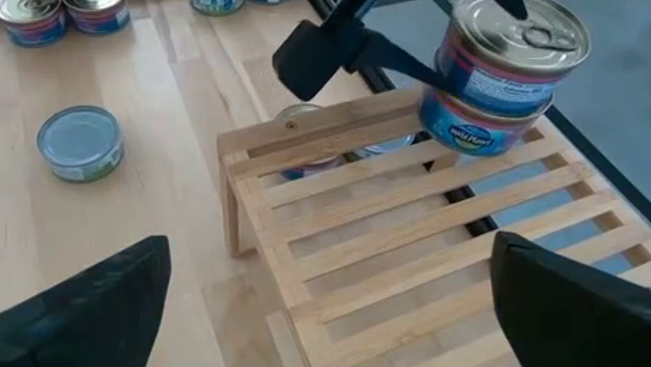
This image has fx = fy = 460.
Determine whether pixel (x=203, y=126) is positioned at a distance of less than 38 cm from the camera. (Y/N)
N
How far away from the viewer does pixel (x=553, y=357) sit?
8.7 cm
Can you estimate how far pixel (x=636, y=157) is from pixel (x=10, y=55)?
201.5 cm
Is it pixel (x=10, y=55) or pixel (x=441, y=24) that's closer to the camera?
Pixel (x=10, y=55)
